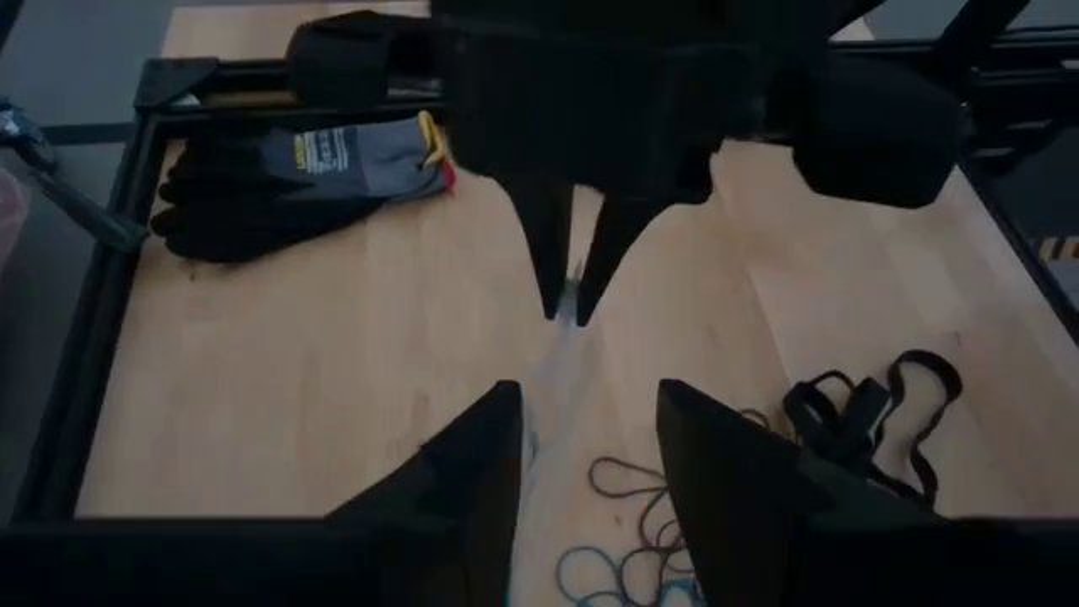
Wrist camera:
From one end to the other, the dark glove is roughly 215 mm.
The camera's distance to the dark glove comes out to 424 mm.
